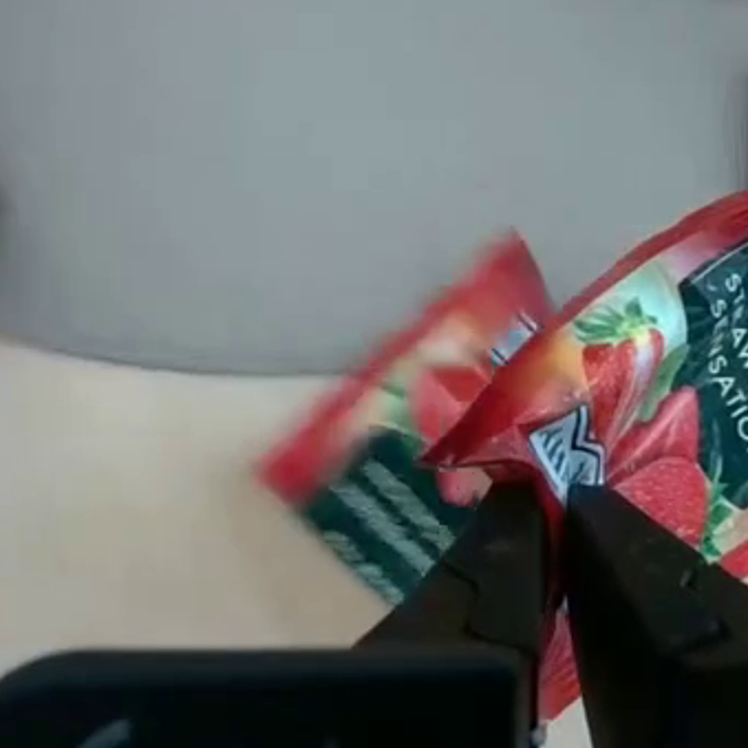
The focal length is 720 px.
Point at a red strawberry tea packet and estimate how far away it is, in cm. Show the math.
Position in the image: (382, 506)
Opposite edges: (323, 539), (551, 311)
Apparent size = sqrt((551 - 323)^2 + (539 - 311)^2) = 322 px
Physical size ≈ 6.8 cm
Depth = focal length * physical size / apparent size = 720 * 6.8 / 322 = 15.2 cm
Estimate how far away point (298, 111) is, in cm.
15.4
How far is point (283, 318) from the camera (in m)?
0.150
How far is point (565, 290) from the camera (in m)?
0.166
